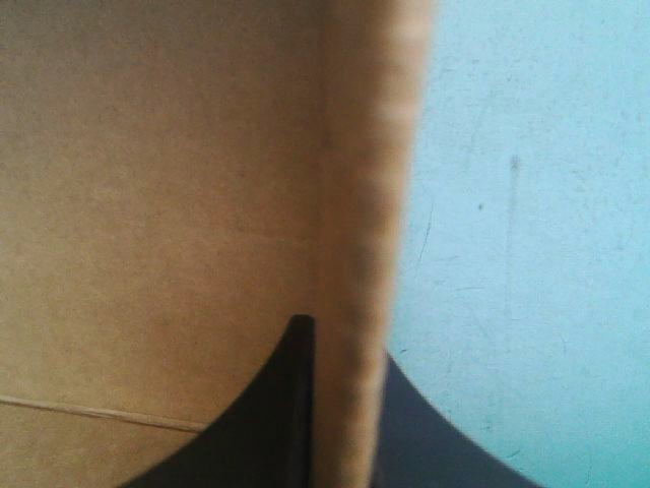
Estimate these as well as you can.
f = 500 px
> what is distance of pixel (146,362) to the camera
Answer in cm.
17.8 cm
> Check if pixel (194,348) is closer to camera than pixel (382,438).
Nope
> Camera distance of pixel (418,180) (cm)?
33.6 cm
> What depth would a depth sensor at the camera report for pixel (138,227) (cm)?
16.3 cm
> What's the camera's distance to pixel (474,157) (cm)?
33.8 cm
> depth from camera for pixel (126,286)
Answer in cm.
16.9 cm
